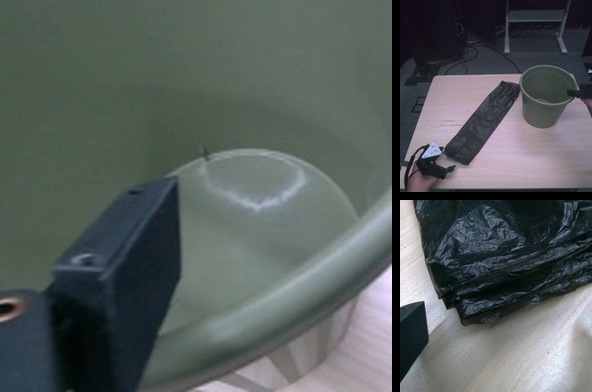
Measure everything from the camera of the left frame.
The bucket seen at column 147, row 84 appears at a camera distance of 243 millimetres.
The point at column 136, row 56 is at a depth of 238 millimetres.
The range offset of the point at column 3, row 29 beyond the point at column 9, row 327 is 156 millimetres.
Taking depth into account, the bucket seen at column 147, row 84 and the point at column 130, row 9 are 36 millimetres apart.
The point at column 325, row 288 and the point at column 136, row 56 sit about 187 millimetres from each other.
